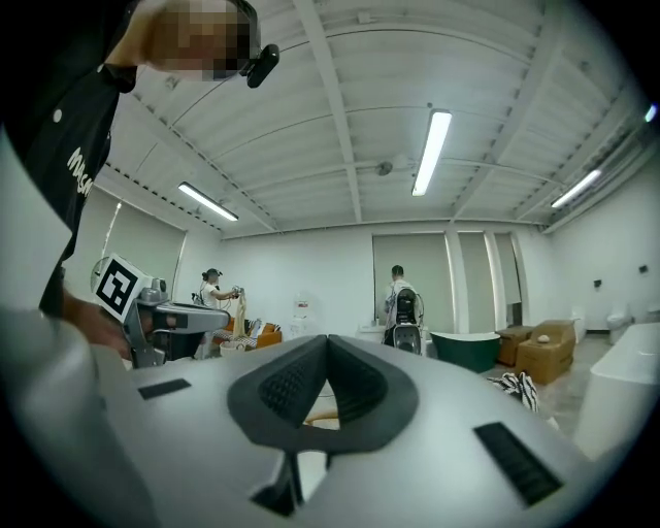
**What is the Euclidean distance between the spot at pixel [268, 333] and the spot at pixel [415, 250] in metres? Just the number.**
3.15

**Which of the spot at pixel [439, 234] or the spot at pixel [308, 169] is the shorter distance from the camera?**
spot at pixel [308, 169]

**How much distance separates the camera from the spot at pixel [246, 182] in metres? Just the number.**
2.11

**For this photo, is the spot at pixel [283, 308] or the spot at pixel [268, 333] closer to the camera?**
spot at pixel [268, 333]

